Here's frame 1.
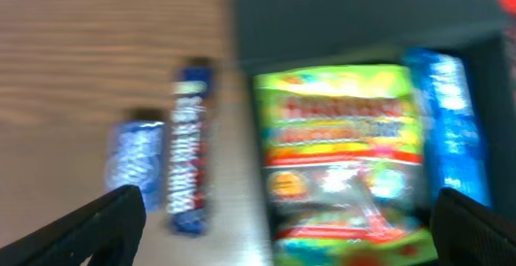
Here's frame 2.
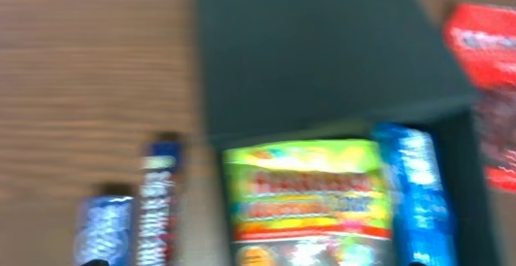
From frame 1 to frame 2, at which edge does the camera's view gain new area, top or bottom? Top
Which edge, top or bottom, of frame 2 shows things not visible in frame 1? Top
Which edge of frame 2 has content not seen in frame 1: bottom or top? Top
